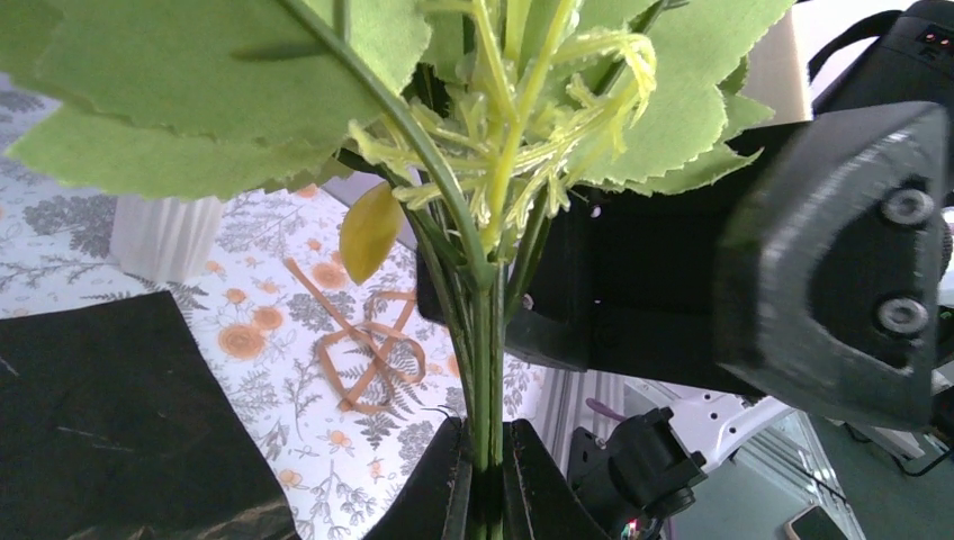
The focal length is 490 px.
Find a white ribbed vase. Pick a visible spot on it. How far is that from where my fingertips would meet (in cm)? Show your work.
Where the fingertips would meet: at (488, 444), depth ≈ 9.5 cm
White ribbed vase: at (163, 235), depth ≈ 42.9 cm
Forward = object depth - fingertip depth = 42.9 - 9.5 = 33.4 cm
Right of the fingertips ≈ -28.2 cm
Down from the fingertips ≈ -6.4 cm
Distance = sqrt(forward^2 + right^2 + down^2) = sqrt(33.4^2 + (-28.2)^2 + (-6.4)^2) = 44.2 cm
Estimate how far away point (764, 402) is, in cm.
42.2
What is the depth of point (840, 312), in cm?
9.6
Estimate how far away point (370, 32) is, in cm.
6.6
